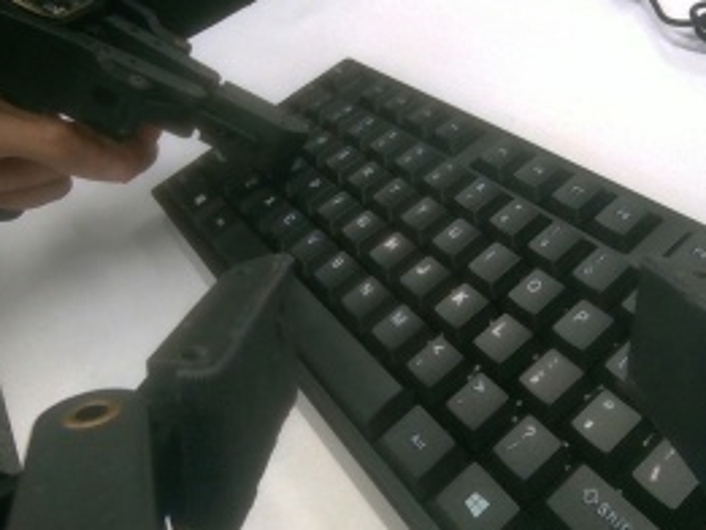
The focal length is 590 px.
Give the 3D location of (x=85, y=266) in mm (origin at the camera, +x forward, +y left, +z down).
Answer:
(302, 130, 1)

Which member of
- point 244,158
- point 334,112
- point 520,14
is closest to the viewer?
point 244,158

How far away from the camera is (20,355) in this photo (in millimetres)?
272

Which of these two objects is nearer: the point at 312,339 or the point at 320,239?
the point at 312,339

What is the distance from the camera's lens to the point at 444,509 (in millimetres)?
147

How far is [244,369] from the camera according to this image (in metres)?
0.08

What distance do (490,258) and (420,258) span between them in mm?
27

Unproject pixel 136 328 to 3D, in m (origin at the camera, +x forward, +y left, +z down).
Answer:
(0.260, 0.091, 0.027)

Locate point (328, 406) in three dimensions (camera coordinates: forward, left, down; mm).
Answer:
(185, 7, 44)

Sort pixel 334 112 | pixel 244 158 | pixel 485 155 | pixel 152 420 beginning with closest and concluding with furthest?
pixel 152 420 < pixel 485 155 < pixel 244 158 < pixel 334 112

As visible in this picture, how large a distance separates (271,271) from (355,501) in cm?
10.9

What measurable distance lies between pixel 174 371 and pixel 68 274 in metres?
0.26

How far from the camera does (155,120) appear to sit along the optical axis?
0.758 feet

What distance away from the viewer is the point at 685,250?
0.549ft

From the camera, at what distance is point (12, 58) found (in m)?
0.21

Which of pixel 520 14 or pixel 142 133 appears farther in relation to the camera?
pixel 520 14

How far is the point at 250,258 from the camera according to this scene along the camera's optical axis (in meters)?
0.24

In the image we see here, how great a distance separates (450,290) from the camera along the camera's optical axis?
0.19 meters

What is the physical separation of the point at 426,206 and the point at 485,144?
4.2 cm

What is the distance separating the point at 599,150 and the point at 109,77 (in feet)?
0.64

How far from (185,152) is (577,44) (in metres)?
0.23

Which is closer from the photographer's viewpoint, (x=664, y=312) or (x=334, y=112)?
(x=664, y=312)

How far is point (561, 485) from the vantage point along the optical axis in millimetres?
142
